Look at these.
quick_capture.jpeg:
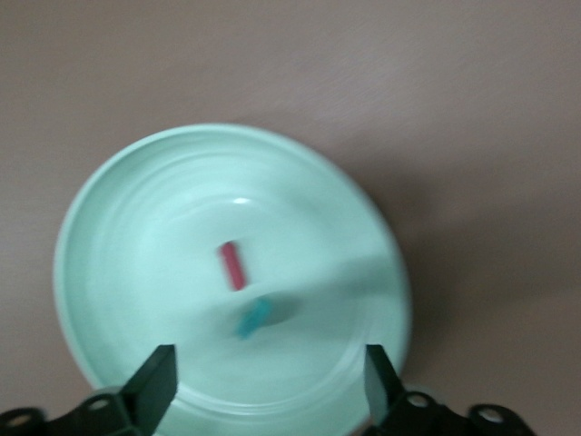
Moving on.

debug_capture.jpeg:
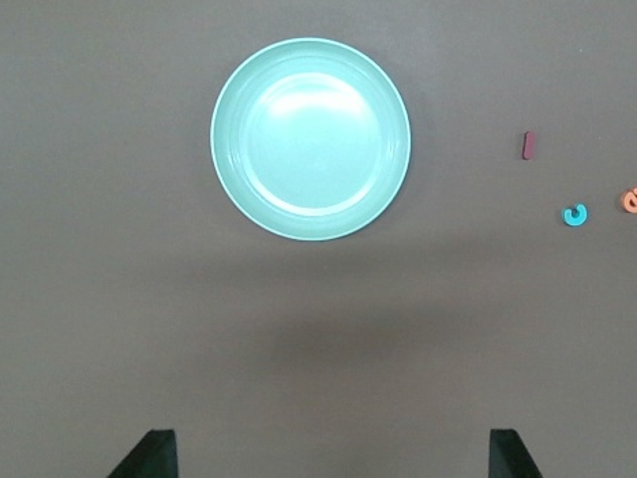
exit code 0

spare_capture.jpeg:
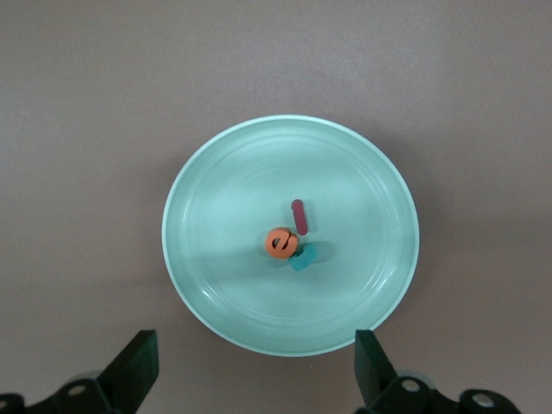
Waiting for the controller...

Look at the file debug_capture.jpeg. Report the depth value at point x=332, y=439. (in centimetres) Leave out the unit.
61.2
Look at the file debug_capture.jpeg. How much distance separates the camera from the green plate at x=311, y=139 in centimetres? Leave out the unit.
54.5
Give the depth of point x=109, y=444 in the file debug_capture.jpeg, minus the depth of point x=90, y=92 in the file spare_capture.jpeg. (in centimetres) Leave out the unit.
36.9
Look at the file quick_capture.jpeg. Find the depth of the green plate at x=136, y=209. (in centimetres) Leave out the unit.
20.4
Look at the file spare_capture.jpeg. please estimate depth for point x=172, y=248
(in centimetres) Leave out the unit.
26.6
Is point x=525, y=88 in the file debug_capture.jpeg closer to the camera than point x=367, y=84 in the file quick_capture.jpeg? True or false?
false
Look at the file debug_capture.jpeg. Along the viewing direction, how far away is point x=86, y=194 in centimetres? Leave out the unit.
57.5
